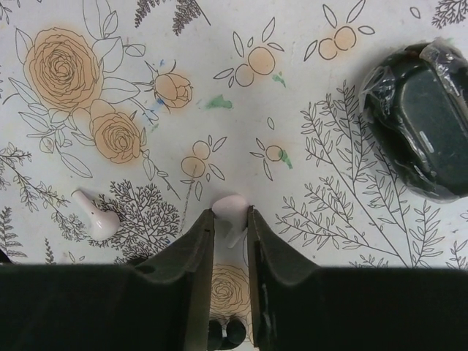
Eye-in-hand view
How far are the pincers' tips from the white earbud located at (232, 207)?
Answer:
0.4 cm
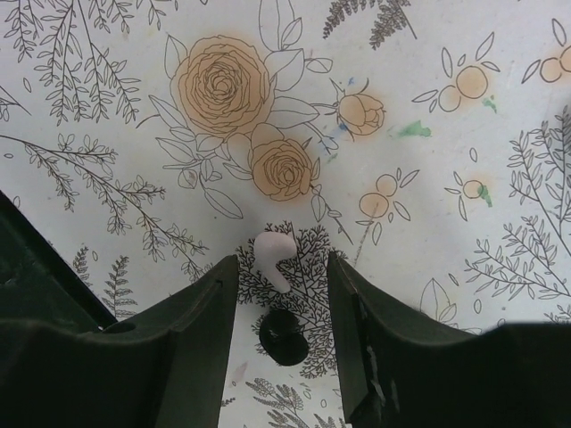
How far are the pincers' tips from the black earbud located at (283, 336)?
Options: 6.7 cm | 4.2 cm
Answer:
4.2 cm
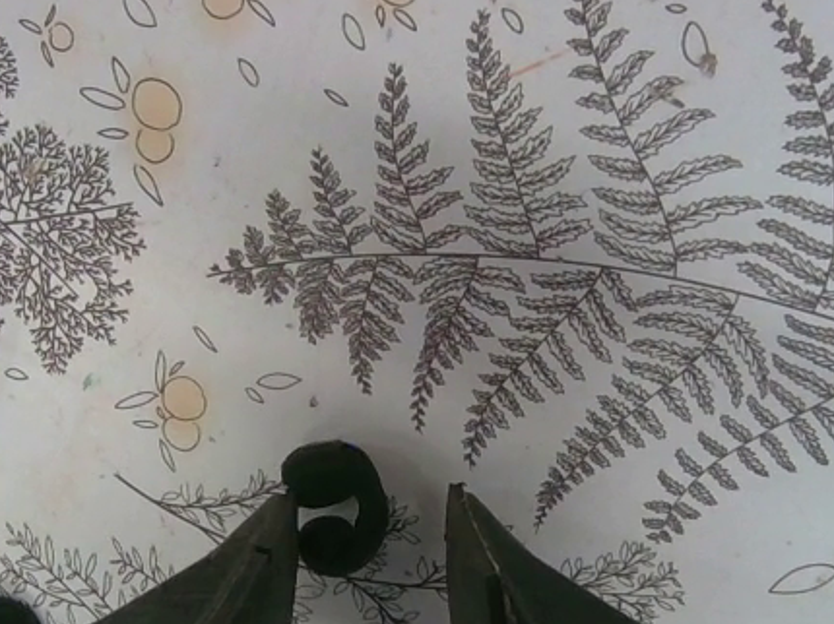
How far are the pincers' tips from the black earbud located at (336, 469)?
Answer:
1.2 cm
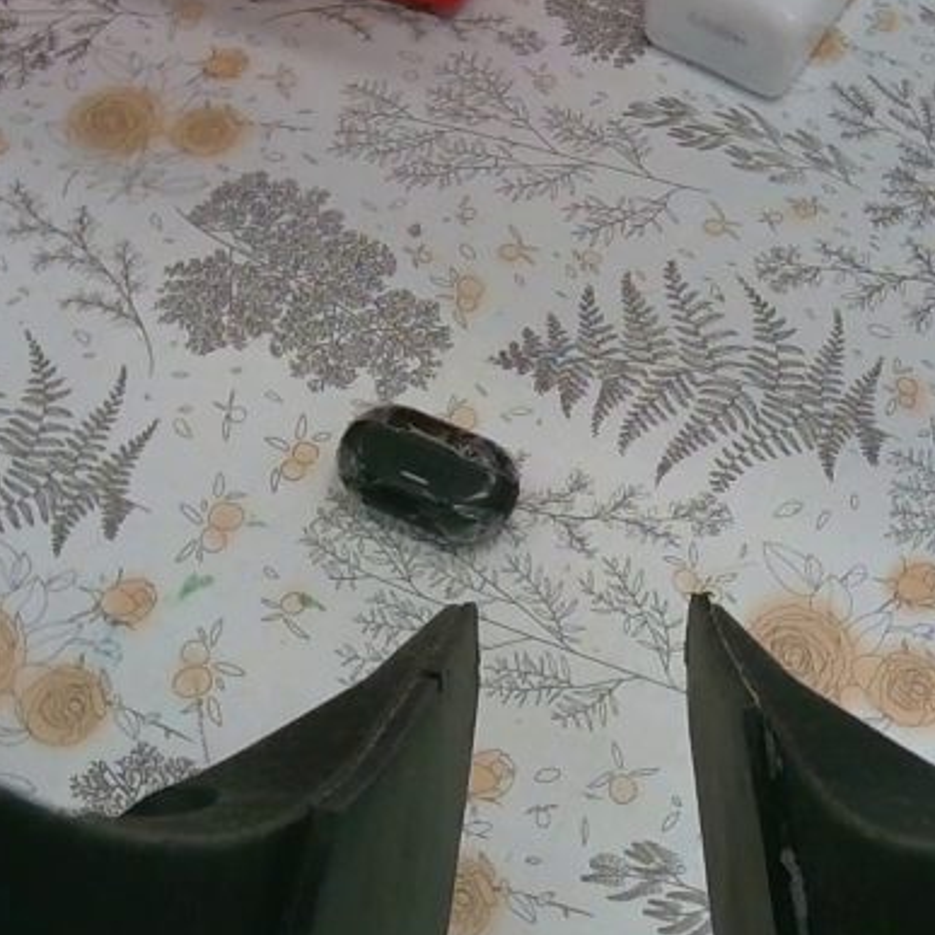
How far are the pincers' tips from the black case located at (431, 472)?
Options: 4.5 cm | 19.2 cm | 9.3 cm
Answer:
19.2 cm
